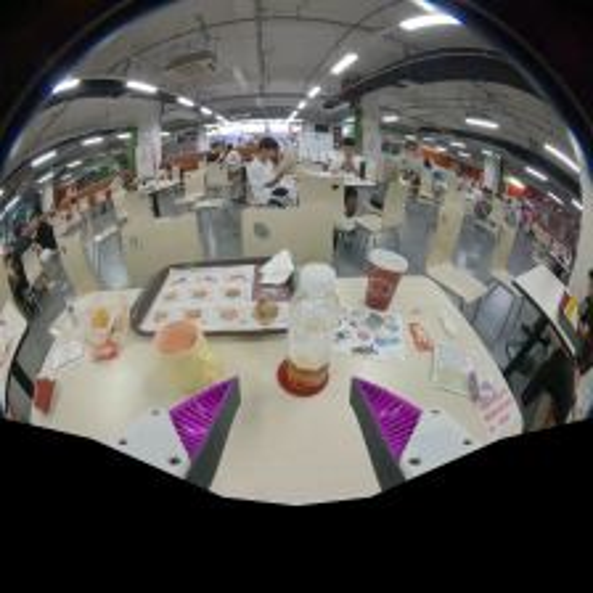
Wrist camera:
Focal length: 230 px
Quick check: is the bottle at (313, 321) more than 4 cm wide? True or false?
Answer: true
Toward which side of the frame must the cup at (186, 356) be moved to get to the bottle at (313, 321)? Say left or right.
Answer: right
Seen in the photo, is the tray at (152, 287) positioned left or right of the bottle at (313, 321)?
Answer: left
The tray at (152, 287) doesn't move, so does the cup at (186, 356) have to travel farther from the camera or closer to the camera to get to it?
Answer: farther
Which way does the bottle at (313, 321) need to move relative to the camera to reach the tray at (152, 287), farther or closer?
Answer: farther
